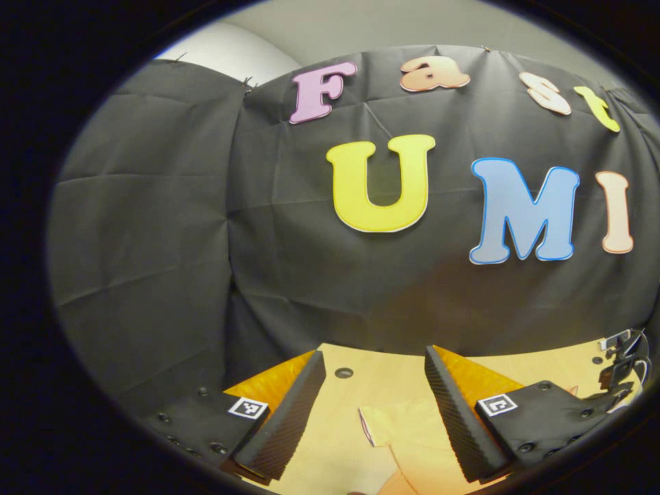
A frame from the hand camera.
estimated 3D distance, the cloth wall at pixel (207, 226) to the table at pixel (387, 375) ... 96.9 centimeters
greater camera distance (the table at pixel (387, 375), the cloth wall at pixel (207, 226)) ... the cloth wall
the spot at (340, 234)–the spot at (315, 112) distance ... 63.2 centimeters
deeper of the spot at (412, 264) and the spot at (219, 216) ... the spot at (219, 216)
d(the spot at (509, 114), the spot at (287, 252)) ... 102.3 centimeters
